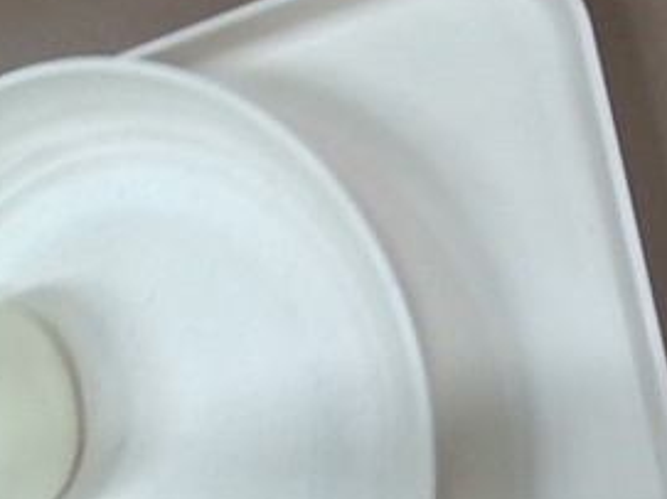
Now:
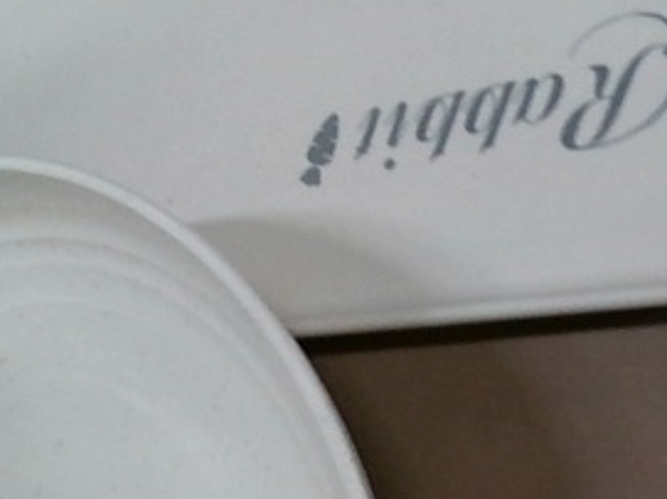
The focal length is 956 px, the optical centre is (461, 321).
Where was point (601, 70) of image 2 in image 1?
out of view
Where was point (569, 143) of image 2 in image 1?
out of view
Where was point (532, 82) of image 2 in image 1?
out of view
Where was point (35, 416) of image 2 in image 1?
out of view
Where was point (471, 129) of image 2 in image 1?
out of view
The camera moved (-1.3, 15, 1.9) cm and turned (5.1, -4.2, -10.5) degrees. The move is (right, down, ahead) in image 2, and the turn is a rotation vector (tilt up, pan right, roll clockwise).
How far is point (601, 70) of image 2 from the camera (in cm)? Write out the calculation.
In image 1: out of view, so can't triangulate
Estimated depth ≈ 19.3 cm
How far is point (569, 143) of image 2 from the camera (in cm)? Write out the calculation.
In image 1: out of view, so can't triangulate
Estimated depth ≈ 19.3 cm
